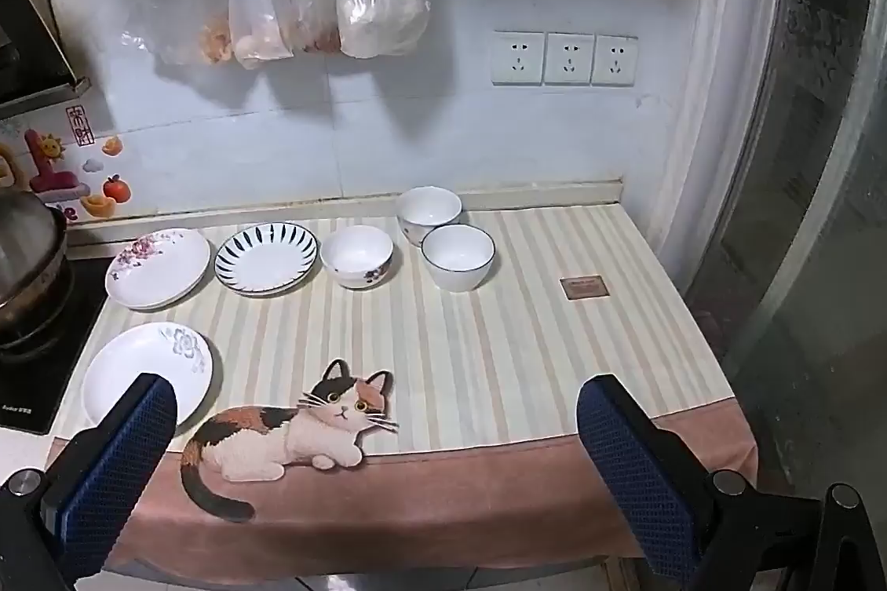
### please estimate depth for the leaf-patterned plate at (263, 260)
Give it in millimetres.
817

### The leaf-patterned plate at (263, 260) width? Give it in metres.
0.18

